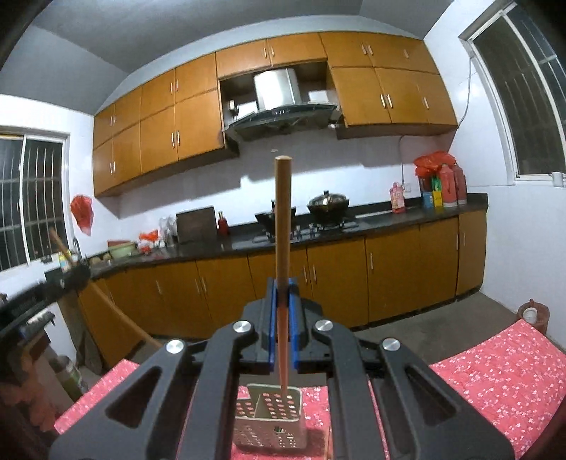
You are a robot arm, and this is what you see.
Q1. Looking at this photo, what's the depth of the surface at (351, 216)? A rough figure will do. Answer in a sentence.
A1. The camera sees the surface at (351, 216) at a depth of 6ft.

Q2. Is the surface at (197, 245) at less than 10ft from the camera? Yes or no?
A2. yes

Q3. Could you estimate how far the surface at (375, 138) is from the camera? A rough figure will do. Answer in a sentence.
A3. The surface at (375, 138) appears at a camera distance of 6ft.

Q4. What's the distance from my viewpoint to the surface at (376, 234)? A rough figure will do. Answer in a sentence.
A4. Judging by eye, the surface at (376, 234) is 4ft from the camera.

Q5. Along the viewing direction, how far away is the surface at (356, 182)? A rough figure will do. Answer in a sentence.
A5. Seen from the camera, the surface at (356, 182) lies at a depth of 6ft.

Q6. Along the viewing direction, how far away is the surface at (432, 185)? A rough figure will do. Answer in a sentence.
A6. The z-distance from the camera to the surface at (432, 185) is 5ft.

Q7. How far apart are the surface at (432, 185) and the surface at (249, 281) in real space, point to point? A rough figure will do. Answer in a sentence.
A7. The distance separating the surface at (432, 185) and the surface at (249, 281) is roughly 6ft.

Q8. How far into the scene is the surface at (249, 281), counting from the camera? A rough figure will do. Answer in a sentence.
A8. The distance between the lens and the surface at (249, 281) is 5ft.

